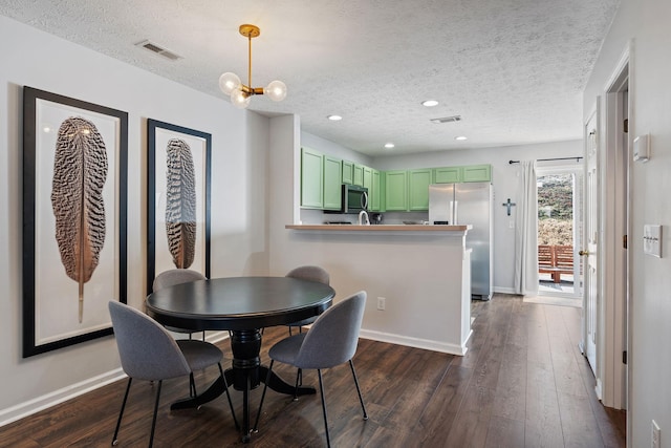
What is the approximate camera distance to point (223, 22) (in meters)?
2.20

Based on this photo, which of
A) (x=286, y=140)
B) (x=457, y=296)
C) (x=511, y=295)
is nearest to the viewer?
(x=457, y=296)

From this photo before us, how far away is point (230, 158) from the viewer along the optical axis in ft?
12.2

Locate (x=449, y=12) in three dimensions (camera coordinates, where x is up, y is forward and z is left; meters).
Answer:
(1.20, 2.08, -0.65)

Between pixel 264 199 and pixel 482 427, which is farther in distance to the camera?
pixel 264 199

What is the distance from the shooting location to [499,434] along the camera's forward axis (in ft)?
6.55

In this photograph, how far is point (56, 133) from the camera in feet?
7.80

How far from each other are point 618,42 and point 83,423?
12.2 ft

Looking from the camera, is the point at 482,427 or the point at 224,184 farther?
the point at 224,184

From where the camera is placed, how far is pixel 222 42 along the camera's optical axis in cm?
245

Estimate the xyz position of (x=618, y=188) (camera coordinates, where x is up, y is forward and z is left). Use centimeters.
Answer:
(22, 225, -174)

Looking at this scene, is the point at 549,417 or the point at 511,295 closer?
the point at 549,417

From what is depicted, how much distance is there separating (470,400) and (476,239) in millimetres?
3535

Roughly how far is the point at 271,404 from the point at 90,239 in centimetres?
169

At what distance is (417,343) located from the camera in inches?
134

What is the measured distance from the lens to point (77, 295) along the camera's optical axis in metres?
2.53

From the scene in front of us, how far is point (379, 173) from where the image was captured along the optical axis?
6473mm

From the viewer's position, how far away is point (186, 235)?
3.26 metres

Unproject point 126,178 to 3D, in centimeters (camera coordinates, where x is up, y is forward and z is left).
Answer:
(34, 278, 159)

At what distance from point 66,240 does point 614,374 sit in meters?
3.62

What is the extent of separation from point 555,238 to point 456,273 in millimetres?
3672

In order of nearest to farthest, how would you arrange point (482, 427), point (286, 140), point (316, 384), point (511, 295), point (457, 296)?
1. point (482, 427)
2. point (316, 384)
3. point (457, 296)
4. point (286, 140)
5. point (511, 295)

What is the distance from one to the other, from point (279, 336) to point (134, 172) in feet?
6.63
